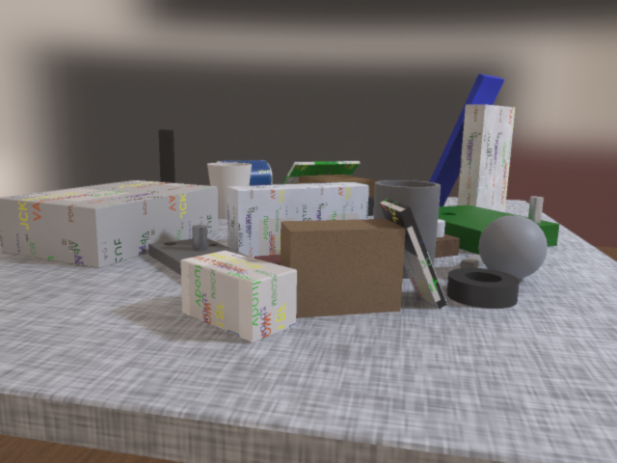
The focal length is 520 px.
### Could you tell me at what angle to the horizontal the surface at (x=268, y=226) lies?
~90 degrees.

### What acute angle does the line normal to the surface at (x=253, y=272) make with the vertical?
~0 degrees.

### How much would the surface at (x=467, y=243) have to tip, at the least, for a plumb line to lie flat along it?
~0 degrees.

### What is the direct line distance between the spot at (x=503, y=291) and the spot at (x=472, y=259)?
~5 in.

